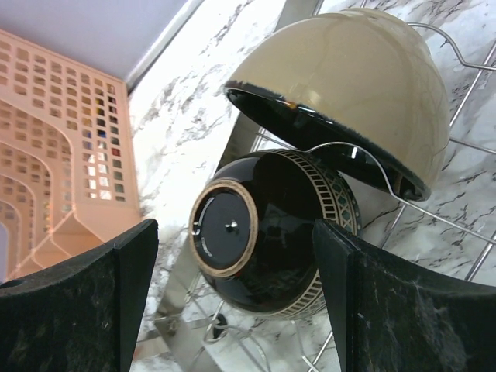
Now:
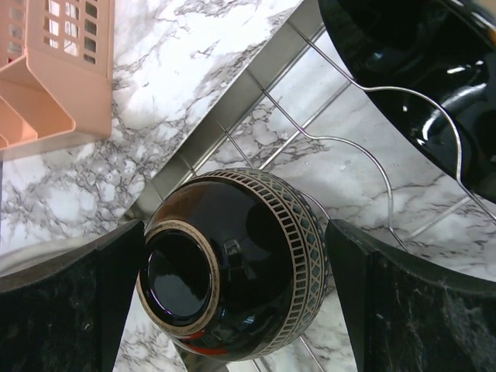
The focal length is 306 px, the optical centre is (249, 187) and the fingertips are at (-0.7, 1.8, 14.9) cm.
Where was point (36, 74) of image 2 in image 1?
[82, 221]
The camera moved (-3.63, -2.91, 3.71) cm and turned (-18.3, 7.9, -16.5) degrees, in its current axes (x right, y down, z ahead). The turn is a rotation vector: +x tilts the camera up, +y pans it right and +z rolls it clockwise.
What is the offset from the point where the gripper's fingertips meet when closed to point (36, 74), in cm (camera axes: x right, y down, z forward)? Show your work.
Same point in image 1: (82, 221)
Lens distortion: small
Without the rotation = (82, 221) rotated by (18.3, -7.9, 16.5) degrees = (25, 59)
Parallax in y = 59 − 74 = -15 px
Pixels from centre = 59 − 187 = -128 px
Depth = (focal length × move down − pixels from centre × move ahead) ÷ parallax = (306 × (-2.91) − (-128) × 3.71) ÷ (-15) = (-890.46 − (-474.88)) ÷ (-15) = -415.58 ÷ (-15) = 27.7 cm
Right of the camera ≈ -19.5 cm
Down from the camera ≈ -10.4 cm
From the fingertips = (right, down, depth) − fingertips = (-19.5, -10.4, 27.7) − (-0.7, 1.8, 14.9) = (-18.8, -12.2, 12.8) cm
Would closing now pinch that exact spot? no
